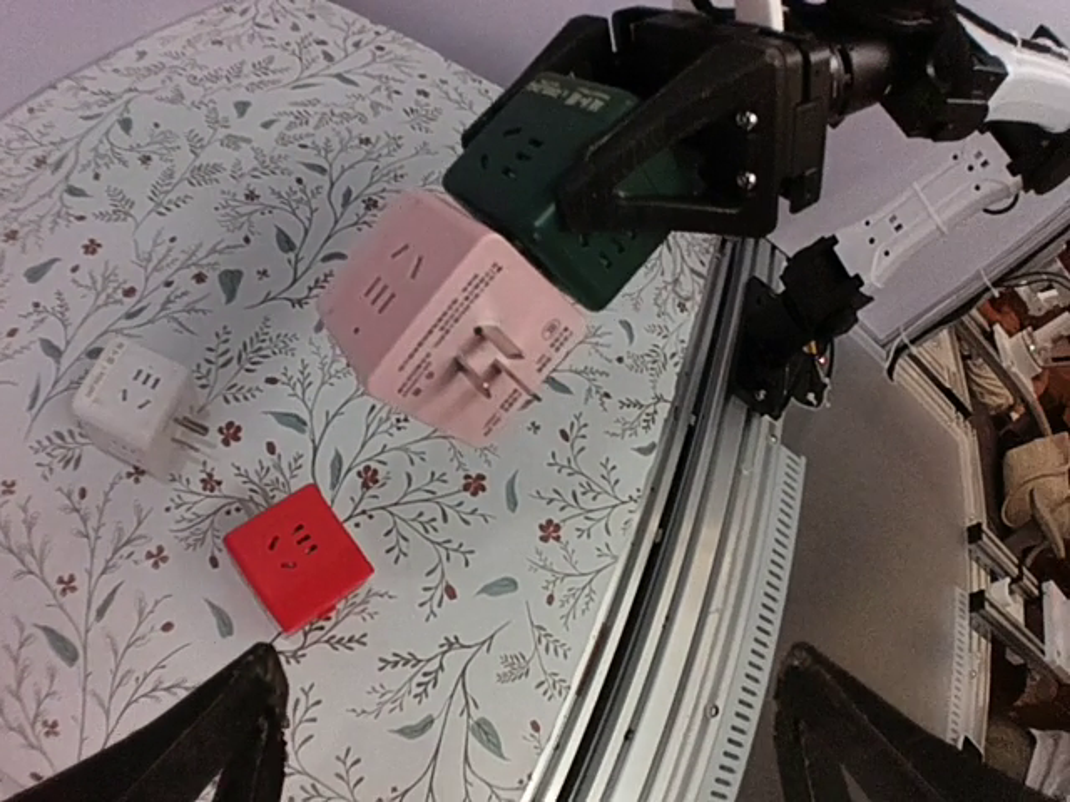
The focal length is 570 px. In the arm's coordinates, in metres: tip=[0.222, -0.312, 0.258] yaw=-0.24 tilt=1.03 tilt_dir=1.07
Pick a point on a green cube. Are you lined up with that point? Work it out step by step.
Green cube: at (504, 179)
Going straight down, the gripper lands at: (355, 690)
Gap right in the picture ≈ -0.007 m, after correcting for the viewing angle (in raw pixels, the point is right of the landing spot)
Gap up in the picture ≈ 0.138 m
Picture right, in the arm's axes = (cos(yaw), sin(yaw)) = (cos(-0.24), sin(-0.24)) = (0.971, -0.238)
Picture up, in the arm's axes = (-sin(yaw), cos(yaw)) = (0.238, 0.971)
Move = gap right · picture right + gap up · picture up = -0.007 · (0.971, -0.238) + 0.138 · (0.238, 0.971) = (0.026, 0.136) m
Goal = tip + move = (0.222, -0.312) + (0.026, 0.136) = (0.248, -0.176) m
Length of the move = √(0.026² + 0.136²) = 0.138 m
Lined up (within 0.02 m)? 0.138 ≥ 0.02, so no
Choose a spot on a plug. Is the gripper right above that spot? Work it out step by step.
Plug: at (452, 329)
Going straight down, the gripper lands at: (355, 690)
Gap right in the picture ≈ -0.011 m, after correcting for the viewing angle (in raw pixels, the point is right of the landing spot)
Gap up in the picture ≈ 0.098 m
Picture right, in the arm's axes = (cos(yaw), sin(yaw)) = (cos(-0.24), sin(-0.24)) = (0.971, -0.238)
Picture up, in the arm's axes = (-sin(yaw), cos(yaw)) = (0.238, 0.971)
Move = gap right · picture right + gap up · picture up = -0.011 · (0.971, -0.238) + 0.098 · (0.238, 0.971) = (0.013, 0.098) m
Goal = tip + move = (0.222, -0.312) + (0.013, 0.098) = (0.235, -0.214) m
Length of the move = √(0.013² + 0.098²) = 0.099 m
Lined up (within 0.02 m)? 0.099 ≥ 0.02, so no
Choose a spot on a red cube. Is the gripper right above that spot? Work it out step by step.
Red cube: at (295, 552)
Going straight down, the gripper lands at: (355, 690)
Gap right in the picture ≈ -0.044 m
Gap up in the picture ≈ 0.065 m
Picture right, in the arm's axes = (cos(yaw), sin(yaw)) = (cos(-0.24), sin(-0.24)) = (0.971, -0.238)
Picture up, in the arm's axes = (-sin(yaw), cos(yaw)) = (0.238, 0.971)
Move = gap right · picture right + gap up · picture up = -0.044 · (0.971, -0.238) + 0.065 · (0.238, 0.971) = (-0.027, 0.074) m
Goal = tip + move = (0.222, -0.312) + (-0.027, 0.074) = (0.195, -0.238) m
Length of the move = √((-0.027)² + 0.074²) = 0.079 m
Lined up (within 0.02 m)? 0.079 ≥ 0.02, so no
